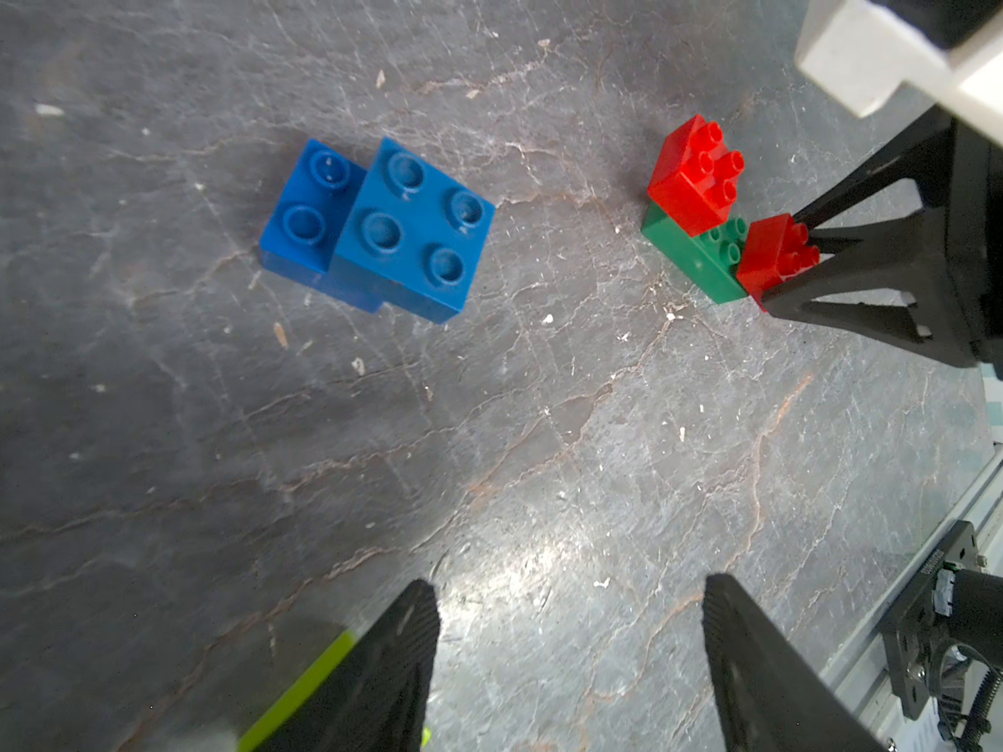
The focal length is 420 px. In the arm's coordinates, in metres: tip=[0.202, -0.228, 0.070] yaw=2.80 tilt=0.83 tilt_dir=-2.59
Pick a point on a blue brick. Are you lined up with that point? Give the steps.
Blue brick: pixel (410, 246)
Where the gripper would land, going straight down: (468, 547)
Offset right in the image: about -0.033 m
Offset up in the image: about 0.080 m
Image right, in the arm's axes = (cos(yaw), sin(yaw)) = (cos(2.80), sin(2.80)) = (-0.942, 0.335)
Image up, in the arm's axes = (-sin(yaw), cos(yaw)) = (-0.335, -0.942)
Move = offset right * image right + offset up * image up = -0.033 * (-0.942, 0.335) + 0.080 * (-0.335, -0.942) = (0.004, -0.086) m
Target = tip + move = (0.202, -0.228) + (0.004, -0.086) = (0.206, -0.314) m
Length of the move = sqrt(0.004^2 + (-0.086)^2) = 0.086 m
Lined up (within 0.02 m)? 0.086 >= 0.02, so no
